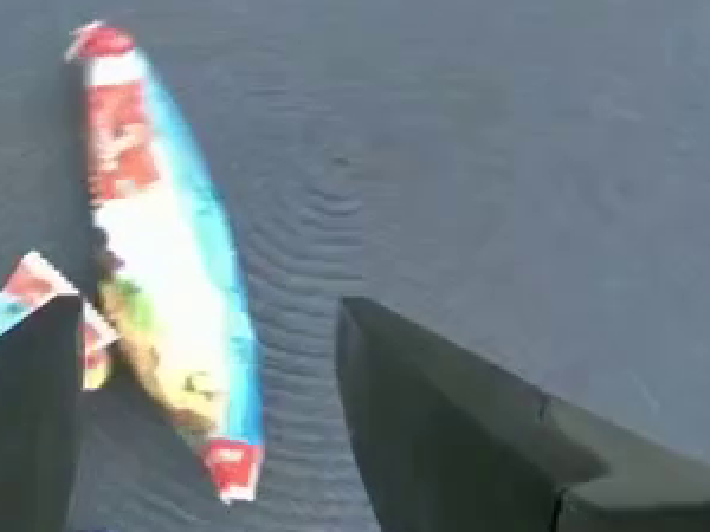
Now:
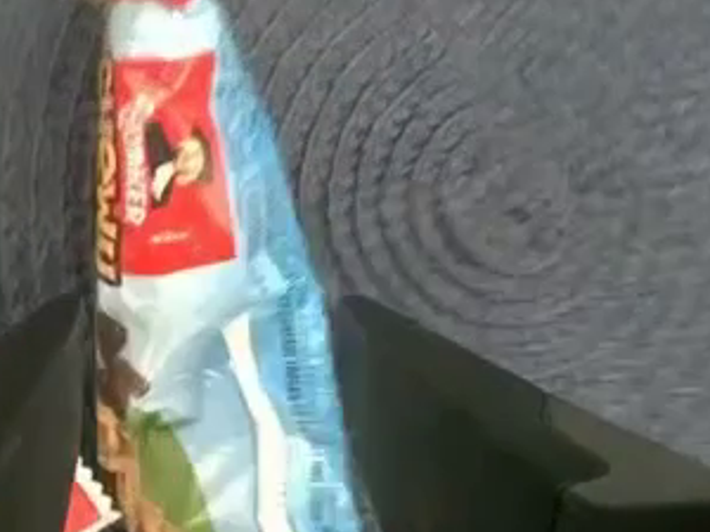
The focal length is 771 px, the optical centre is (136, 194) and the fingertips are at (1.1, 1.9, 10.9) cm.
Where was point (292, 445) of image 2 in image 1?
[212, 292]
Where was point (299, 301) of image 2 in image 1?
[209, 214]
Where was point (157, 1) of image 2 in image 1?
[111, 57]
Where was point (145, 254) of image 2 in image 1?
[112, 190]
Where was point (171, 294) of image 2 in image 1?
[132, 213]
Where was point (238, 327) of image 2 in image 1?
[175, 231]
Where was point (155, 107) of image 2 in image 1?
[110, 110]
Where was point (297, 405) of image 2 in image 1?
[212, 273]
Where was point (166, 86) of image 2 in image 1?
[117, 98]
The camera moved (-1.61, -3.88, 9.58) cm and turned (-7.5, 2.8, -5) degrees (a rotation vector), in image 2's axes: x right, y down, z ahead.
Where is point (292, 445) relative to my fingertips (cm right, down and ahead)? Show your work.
Match in image 1: (212, 292)
Lens distortion: small
Without the rotation = (212, 292) rotated by (7.5, -2.8, 5) degrees = (169, 195)
Parallax in y = 195 − 445 = -250 px
Pixels from centre = 195 − 194 = 1 px
Depth = (focal length × move down − pixels from centre × move ahead) ÷ parallax = (771 × (-3.88) − 1 × 9.58) ÷ (-250) = (-2991.48 − 9.58) ÷ (-250) = -3001.06 ÷ (-250) = 12.0 cm
Right of the camera = (x − centre x) × depth ÷ focal length = (292 − 136) × 12.0 ÷ 771 = 2.4 cm
Down from the camera = (y − centre y) × depth ÷ focal length = (445 − 194) × 12.0 ÷ 771 = 3.9 cm
Offset = (right, down, depth) − fingertips = (2.4, 3.9, 12.0) − (1.1, 1.9, 10.9) = (1.3, 2.0, 1.1) cm
Is that point where the fingertips would close? no
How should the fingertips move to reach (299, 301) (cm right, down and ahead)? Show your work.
Match in image 1: (209, 214)
Lens distortion: small
Without the rotation = (209, 214) rotated by (7.5, -2.8, 5) degrees = (174, 118)
Parallax in y = 118 − 301 = -183 px
Pixels from centre = 118 − 194 = -76 px
Depth = (focal length × move down − pixels from centre × move ahead) ÷ parallax = (771 × (-3.88) − (-76) × 9.58) ÷ (-183) = (-2991.48 − (-728.08)) ÷ (-183) = -2263.4 ÷ (-183) = 12.4 cm
Right of the camera = (x − centre x) × depth ÷ focal length = (299 − 136) × 12.4 ÷ 771 = 2.6 cm
Down from the camera = (y − centre y) × depth ÷ focal length = (301 − 194) × 12.4 ÷ 771 = 1.7 cm
Offset = (right, down, depth) − fingertips = (2.6, 1.7, 12.4) − (1.1, 1.9, 10.9) = (1.5, -0.2, 1.5) cm
Is that point where the fingertips would close? maybe
